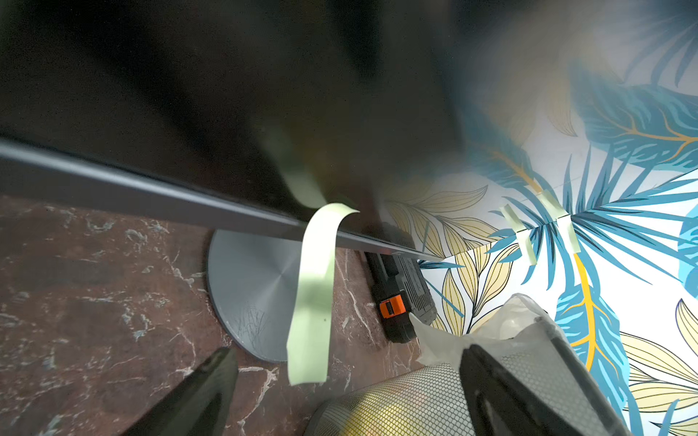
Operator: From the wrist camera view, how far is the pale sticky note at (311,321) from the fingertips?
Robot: 0.019 m
